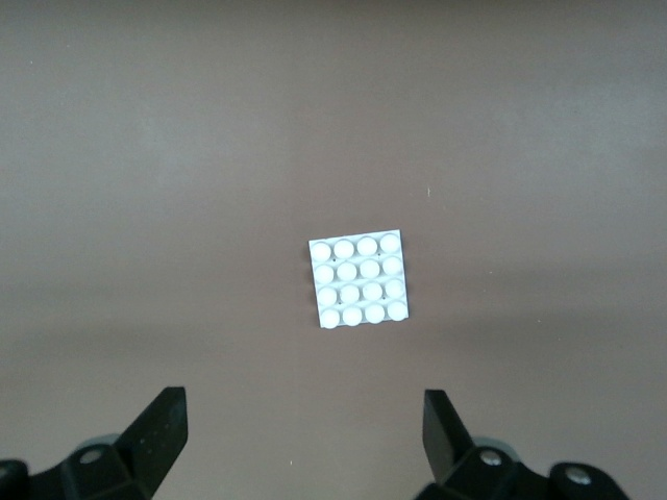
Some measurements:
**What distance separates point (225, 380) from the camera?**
Roughly 60.6 cm from the viewpoint.

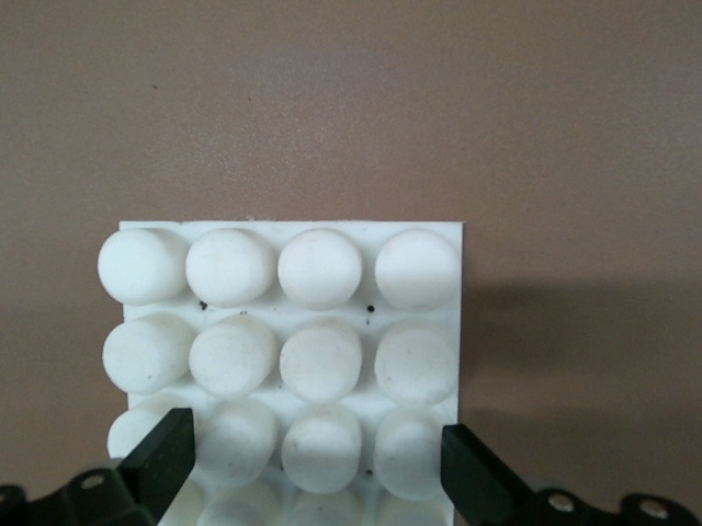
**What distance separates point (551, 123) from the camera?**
Roughly 15.0 cm from the viewpoint.

